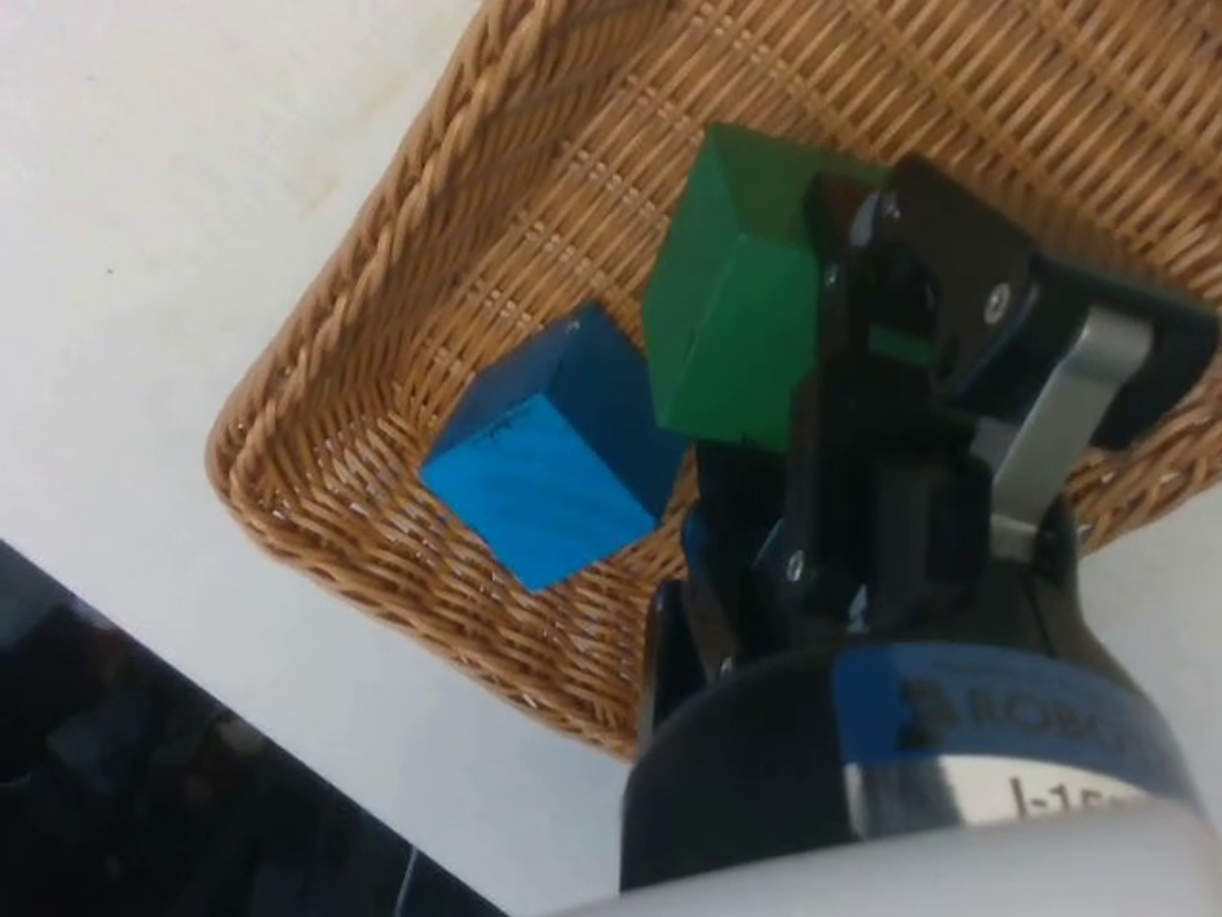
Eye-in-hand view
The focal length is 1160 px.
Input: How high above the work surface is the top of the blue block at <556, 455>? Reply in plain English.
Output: Its top is 3 inches up.
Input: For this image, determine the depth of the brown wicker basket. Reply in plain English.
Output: Roughly 12 inches.
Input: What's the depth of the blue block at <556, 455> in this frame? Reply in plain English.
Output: Looks like 12 inches.
